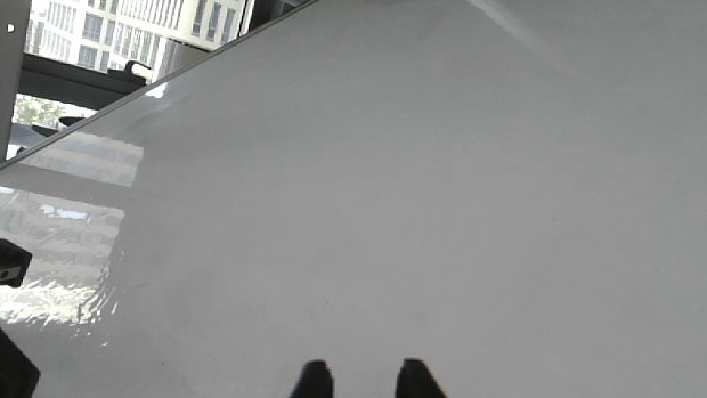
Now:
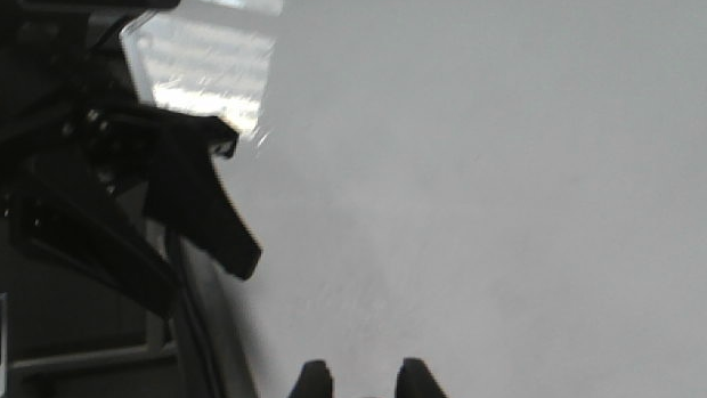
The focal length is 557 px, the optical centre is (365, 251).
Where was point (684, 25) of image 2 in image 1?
[496, 191]
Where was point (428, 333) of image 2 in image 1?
out of view
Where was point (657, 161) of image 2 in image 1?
[493, 303]
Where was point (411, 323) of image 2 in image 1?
out of view
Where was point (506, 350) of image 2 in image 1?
out of view
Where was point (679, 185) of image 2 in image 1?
[516, 323]
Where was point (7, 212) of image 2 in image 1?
moved
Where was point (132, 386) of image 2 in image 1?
out of view
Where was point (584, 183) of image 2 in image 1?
[432, 326]
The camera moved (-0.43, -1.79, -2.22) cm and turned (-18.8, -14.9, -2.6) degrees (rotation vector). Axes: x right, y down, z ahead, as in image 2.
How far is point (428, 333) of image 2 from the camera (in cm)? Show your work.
Match in image 1: out of view, so can't triangulate
Depth by eye ≈ 32.4 cm
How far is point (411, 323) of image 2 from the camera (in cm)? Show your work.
Match in image 1: out of view, so can't triangulate
Depth by eye ≈ 33.3 cm
